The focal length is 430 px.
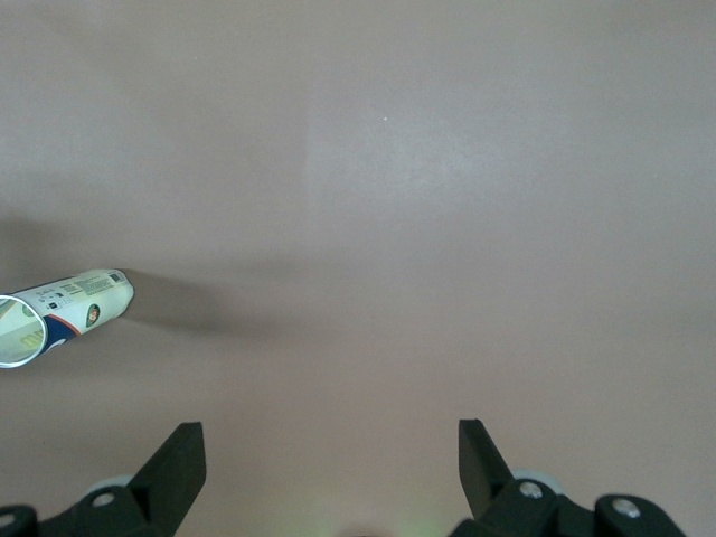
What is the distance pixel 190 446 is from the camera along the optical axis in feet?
0.450

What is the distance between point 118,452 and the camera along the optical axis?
670 mm

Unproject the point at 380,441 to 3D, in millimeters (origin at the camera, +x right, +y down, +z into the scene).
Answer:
(32, 272, 687)

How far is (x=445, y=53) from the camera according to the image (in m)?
0.605

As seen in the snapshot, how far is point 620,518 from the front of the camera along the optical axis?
92 millimetres

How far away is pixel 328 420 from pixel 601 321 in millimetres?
455

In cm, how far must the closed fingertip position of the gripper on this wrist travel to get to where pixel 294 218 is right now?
49.3

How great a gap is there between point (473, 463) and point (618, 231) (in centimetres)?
64.5

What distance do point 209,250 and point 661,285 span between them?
2.274 feet

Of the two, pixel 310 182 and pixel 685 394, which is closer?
pixel 310 182

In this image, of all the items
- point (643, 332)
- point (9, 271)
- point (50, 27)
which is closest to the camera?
point (50, 27)

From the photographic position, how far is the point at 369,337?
26.03 inches

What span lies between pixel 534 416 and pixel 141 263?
2.136 feet

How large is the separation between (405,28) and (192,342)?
1.798 ft

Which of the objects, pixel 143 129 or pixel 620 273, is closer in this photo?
pixel 143 129

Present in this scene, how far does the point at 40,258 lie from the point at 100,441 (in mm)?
292

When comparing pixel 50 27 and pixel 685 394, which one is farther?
pixel 685 394

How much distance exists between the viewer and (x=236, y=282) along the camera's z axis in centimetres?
64.0

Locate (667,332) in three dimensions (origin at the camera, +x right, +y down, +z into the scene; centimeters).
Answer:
(48.7, 9.9, 68.1)

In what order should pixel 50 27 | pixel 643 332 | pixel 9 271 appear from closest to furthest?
pixel 50 27
pixel 9 271
pixel 643 332

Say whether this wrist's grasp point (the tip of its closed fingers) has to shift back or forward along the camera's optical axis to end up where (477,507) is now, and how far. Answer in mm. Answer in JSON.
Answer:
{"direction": "back", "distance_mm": 34}

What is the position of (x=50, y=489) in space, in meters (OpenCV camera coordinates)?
(-0.487, 0.345, 0.675)

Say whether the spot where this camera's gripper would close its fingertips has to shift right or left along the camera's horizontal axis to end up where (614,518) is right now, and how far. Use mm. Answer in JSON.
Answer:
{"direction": "right", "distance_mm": 65}

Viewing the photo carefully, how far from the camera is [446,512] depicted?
71.2cm

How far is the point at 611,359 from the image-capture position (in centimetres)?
68.4

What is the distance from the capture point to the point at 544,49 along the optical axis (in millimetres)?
609

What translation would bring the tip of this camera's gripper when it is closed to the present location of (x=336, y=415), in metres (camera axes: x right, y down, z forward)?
(-0.027, 0.168, 0.513)
